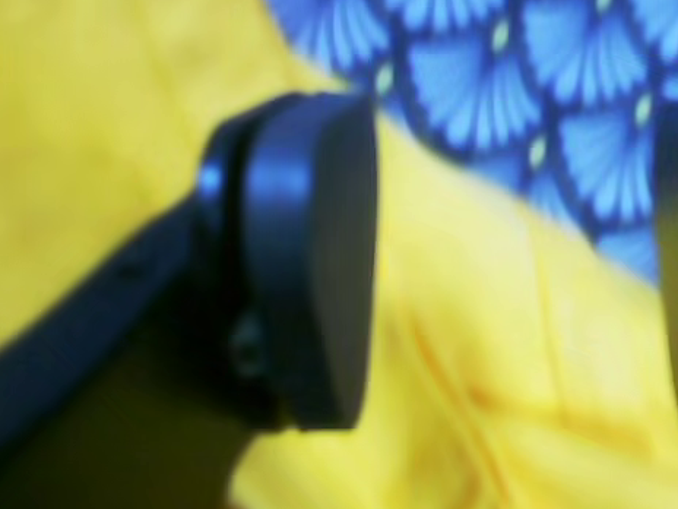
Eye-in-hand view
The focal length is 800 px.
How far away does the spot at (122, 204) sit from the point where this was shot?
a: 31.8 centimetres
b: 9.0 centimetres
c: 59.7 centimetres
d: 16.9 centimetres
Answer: d: 16.9 centimetres
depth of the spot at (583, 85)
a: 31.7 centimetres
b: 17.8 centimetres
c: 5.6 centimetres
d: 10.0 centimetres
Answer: b: 17.8 centimetres
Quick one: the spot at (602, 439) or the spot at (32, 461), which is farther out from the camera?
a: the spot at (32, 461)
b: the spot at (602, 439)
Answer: b: the spot at (602, 439)
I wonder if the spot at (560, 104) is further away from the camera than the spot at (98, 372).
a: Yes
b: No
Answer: a: Yes
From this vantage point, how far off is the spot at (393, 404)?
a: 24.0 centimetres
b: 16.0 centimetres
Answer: b: 16.0 centimetres
